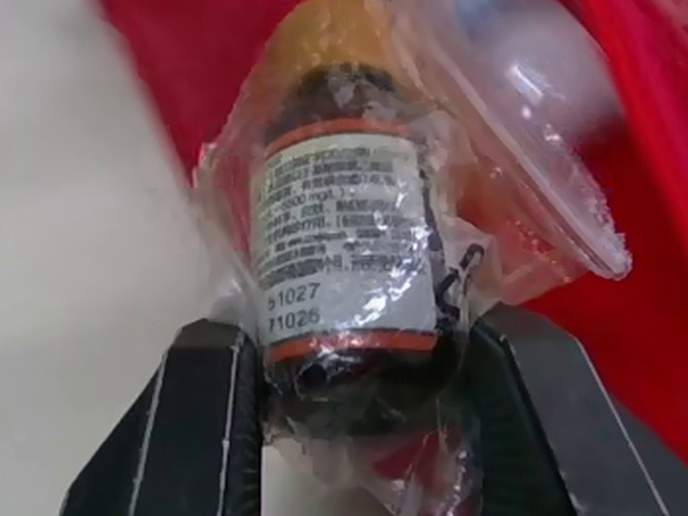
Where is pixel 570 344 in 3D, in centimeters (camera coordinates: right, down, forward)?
(2.3, 0.9, 8.0)

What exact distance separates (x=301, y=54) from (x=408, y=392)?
4.6 centimetres

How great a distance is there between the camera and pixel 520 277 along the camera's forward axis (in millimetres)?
102

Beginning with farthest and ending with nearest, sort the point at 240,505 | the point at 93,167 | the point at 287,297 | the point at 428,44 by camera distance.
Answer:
the point at 93,167 → the point at 428,44 → the point at 287,297 → the point at 240,505

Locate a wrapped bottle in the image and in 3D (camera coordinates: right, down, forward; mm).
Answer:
[335, 214], at (-1, -5, 86)

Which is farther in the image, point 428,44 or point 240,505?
point 428,44

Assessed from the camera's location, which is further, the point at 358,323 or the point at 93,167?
the point at 93,167

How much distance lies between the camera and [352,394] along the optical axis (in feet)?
0.269

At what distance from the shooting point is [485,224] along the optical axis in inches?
3.99

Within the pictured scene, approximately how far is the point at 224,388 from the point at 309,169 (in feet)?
0.094

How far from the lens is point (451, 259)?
87mm

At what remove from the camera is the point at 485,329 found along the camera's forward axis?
0.276 ft

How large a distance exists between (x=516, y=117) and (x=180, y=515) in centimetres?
7.5

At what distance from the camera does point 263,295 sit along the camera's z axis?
8.8cm

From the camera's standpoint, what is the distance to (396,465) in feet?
0.294

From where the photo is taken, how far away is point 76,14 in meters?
0.158

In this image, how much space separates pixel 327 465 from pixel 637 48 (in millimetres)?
83

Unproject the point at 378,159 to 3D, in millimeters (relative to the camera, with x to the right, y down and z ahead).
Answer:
(4, -11, 88)
